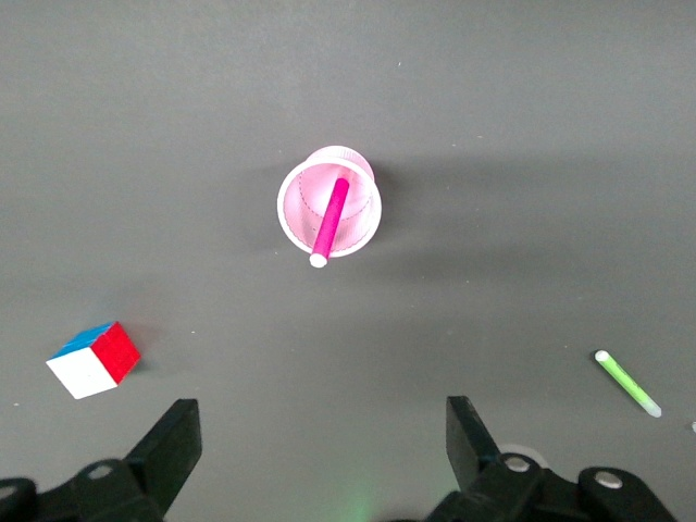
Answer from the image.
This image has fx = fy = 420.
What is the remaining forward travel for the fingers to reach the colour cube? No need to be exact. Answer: 318 millimetres.
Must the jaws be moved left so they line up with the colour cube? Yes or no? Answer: Yes.
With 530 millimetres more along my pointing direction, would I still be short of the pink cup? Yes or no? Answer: No.
